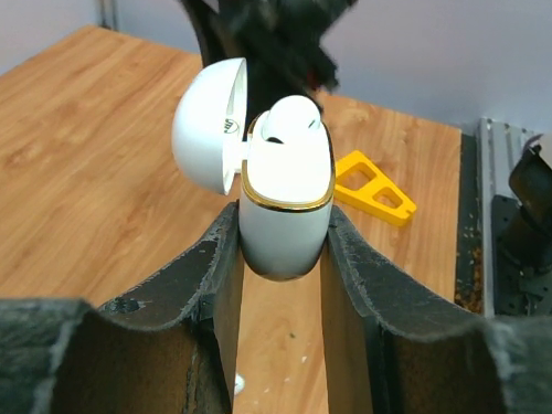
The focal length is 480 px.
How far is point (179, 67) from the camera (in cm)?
82.0
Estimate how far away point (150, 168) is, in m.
0.617
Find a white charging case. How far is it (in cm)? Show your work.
Pixel: (285, 169)
Edge pixels: (200, 72), (323, 242)
Span in the image = √((323 - 200)² + (242 - 72)²) = 210 px
Actual span ≈ 5.0 cm
Depth = focal length × actual span / span in the image = 480 × 5.0 / 210 = 11.4 cm
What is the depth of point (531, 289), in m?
0.539
